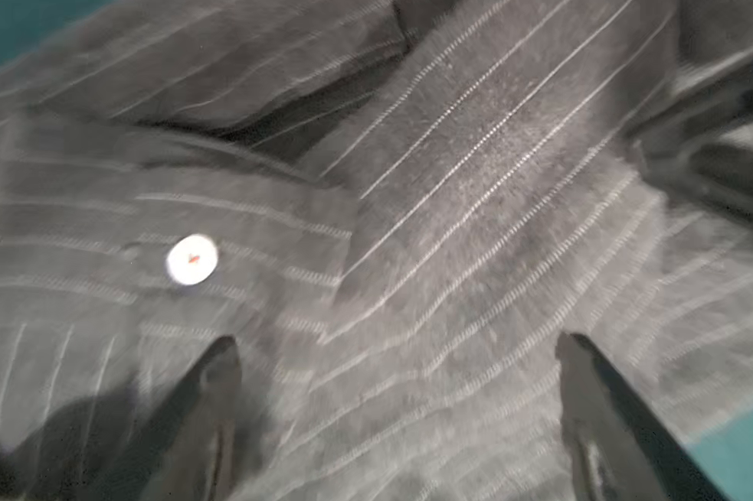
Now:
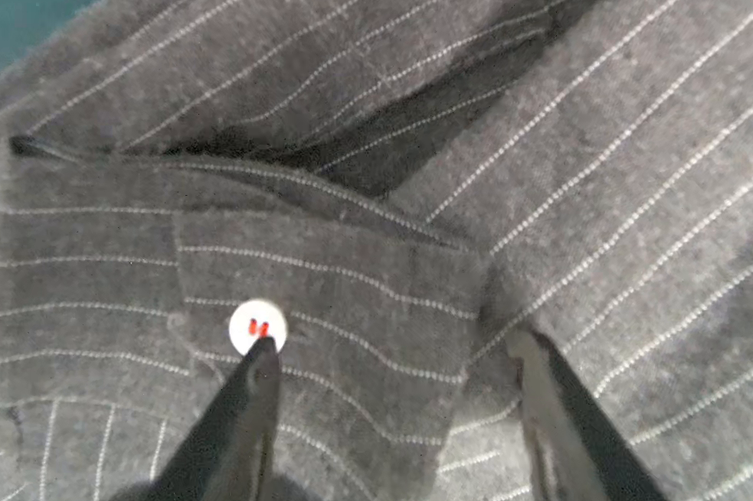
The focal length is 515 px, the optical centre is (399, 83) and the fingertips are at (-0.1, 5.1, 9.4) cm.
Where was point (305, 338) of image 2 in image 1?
[229, 266]
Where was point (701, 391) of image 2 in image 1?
[504, 295]
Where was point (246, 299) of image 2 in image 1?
[186, 235]
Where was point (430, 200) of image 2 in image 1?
[324, 162]
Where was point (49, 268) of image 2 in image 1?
[35, 208]
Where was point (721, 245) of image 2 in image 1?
[515, 194]
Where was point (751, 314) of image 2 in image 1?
[533, 239]
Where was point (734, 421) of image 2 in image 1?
[522, 312]
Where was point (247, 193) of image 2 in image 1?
[193, 155]
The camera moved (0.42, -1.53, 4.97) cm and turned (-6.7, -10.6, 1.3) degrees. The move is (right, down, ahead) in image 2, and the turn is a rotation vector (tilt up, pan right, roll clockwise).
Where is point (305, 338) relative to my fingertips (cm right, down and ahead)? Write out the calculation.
Same point in image 1: (229, 266)
Lens distortion: small
With the camera's turn undone = (229, 266) rotated by (6.7, 10.6, -1.3) degrees = (337, 197)
Parallax in y = 197 - 338 = -141 px
Pixels from centre = 197 - 83 = 114 px
Depth = (focal length · move down - pixels from centre · move ahead) / parallax = (515 · (-1.53) - 114 · 4.97) / (-141) = (-787.95 - 566.58) / (-141) = -1354.53 / (-141) = 9.6 cm
Right of the camera ≈ -1.8 cm
Down from the camera ≈ 4.5 cm
Offset = (right, down, depth) - fingertips = (-1.8, 4.5, 9.6) - (-0.1, 5.1, 9.4) = (-1.7, -0.6, 0.2) cm
Would closing now pinch that exact spot? maybe
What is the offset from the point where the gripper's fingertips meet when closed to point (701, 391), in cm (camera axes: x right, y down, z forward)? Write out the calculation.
Same point in image 1: (504, 295)
Lens distortion: small
With the camera's turn undone = (504, 295) rotated by (6.7, 10.6, -1.3) degrees = (606, 234)
Parallax in y = 234 - 391 = -157 px
Pixels from centre = 234 - 83 = 151 px
Depth = (focal length · move down - pixels from centre · move ahead) / parallax = (515 · (-1.53) - 151 · 4.97) / (-157) = (-787.95 - 750.47) / (-157) = -1538.42 / (-157) = 9.8 cm
Right of the camera ≈ 5.8 cm
Down from the camera ≈ 5.5 cm
Offset = (right, down, depth) - fingertips = (5.8, 5.5, 9.8) - (-0.1, 5.1, 9.4) = (5.9, 0.4, 0.4) cm
Would closing now pinch that exact spot? no
